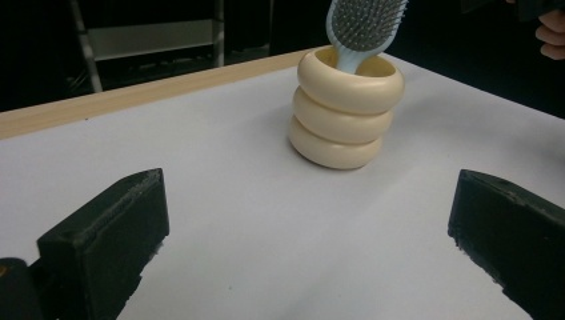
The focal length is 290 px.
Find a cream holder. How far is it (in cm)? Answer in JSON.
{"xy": [344, 103], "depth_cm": 25.0}
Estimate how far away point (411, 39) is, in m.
0.70
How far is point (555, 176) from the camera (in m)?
0.35
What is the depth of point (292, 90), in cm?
43.6
